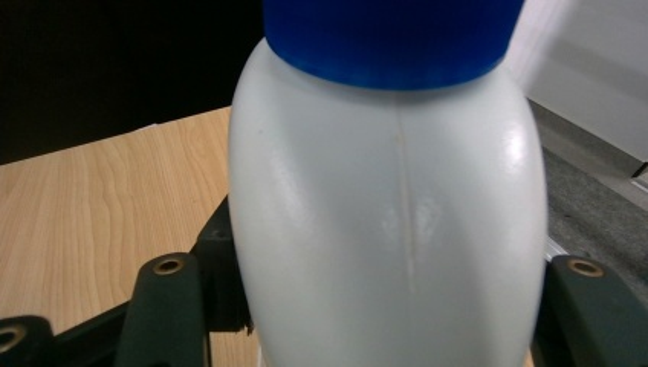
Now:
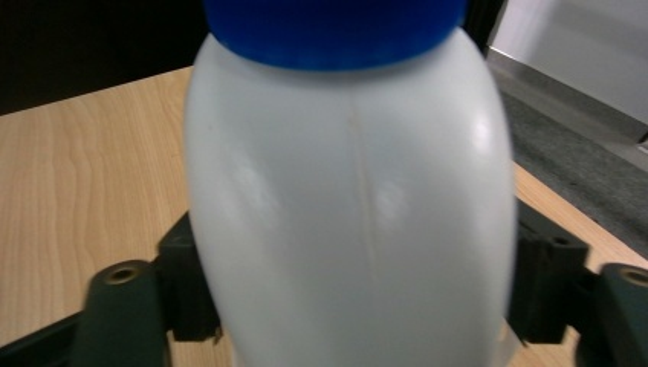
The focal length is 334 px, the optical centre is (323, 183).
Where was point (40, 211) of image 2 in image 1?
[79, 250]
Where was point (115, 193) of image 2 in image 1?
[144, 236]
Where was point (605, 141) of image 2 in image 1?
[600, 174]
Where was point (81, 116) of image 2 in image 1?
[113, 159]
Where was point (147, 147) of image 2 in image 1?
[172, 192]
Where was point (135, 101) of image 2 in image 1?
[160, 145]
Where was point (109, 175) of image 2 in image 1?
[138, 217]
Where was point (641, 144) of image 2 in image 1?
[634, 179]
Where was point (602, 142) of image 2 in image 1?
[597, 176]
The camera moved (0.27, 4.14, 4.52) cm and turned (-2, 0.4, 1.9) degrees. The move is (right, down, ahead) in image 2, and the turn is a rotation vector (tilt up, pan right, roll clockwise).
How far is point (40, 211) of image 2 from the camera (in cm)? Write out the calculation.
In image 1: (79, 250)
Lens distortion: small
Without the rotation = (79, 250) rotated by (2, -0.4, -1.9) degrees = (79, 246)
Shift in x = 79 − 40 = 39 px
Pixels from centre = 79 − 323 = -244 px
Depth = (focal length × move right − pixels from centre × move ahead) ÷ shift = (334 × 0.27 − (-244) × 4.52) ÷ 39 = (90.18 − (-1102.88)) ÷ 39 = 1193.06 ÷ 39 = 30.6 cm
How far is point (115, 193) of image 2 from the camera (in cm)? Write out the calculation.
In image 1: (144, 236)
Lens distortion: small
Without the rotation = (144, 236) rotated by (2, -0.4, -1.9) degrees = (144, 230)
Shift in y = 230 − 193 = 37 px
Pixels from centre = 230 − 183 = 47 px
Depth = (focal length × move down − pixels from centre × move ahead) ÷ shift = (334 × 4.14 − 47 × 4.52) ÷ 37 = (1382.76 − 212.44) ÷ 37 = 1170.32 ÷ 37 = 31.6 cm
